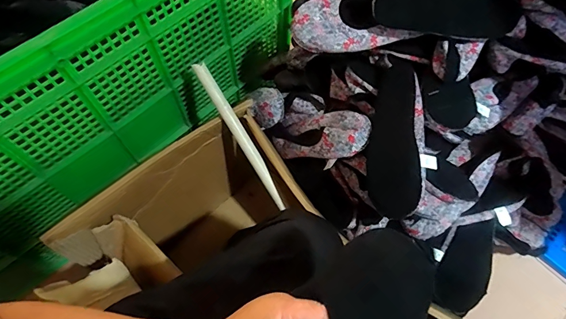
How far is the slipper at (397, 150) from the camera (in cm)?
62.6
